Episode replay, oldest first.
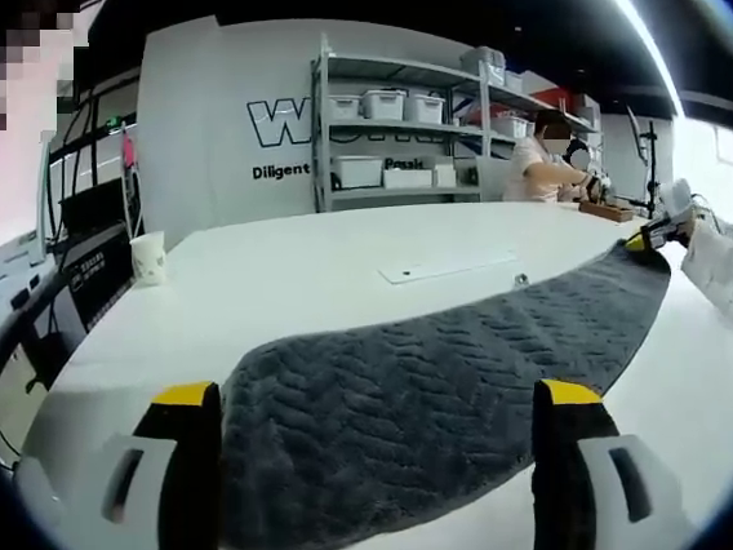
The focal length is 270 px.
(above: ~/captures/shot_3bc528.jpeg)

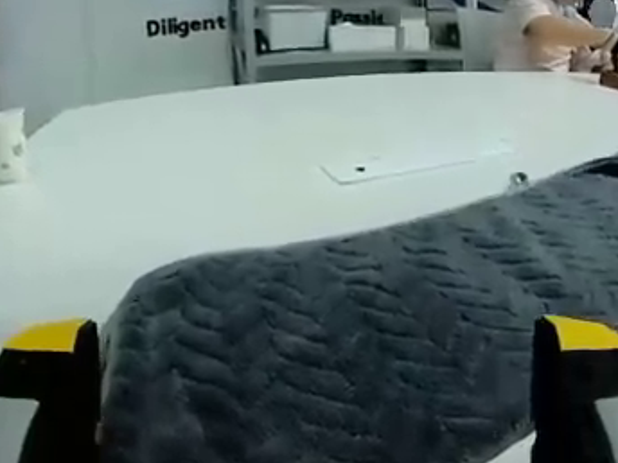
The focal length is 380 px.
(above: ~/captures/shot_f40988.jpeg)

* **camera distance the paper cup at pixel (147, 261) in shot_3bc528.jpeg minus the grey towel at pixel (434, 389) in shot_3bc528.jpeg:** 7.4 in
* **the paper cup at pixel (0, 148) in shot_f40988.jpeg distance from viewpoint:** 13.8 in
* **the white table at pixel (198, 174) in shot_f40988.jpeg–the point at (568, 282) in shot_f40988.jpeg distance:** 13.9 in
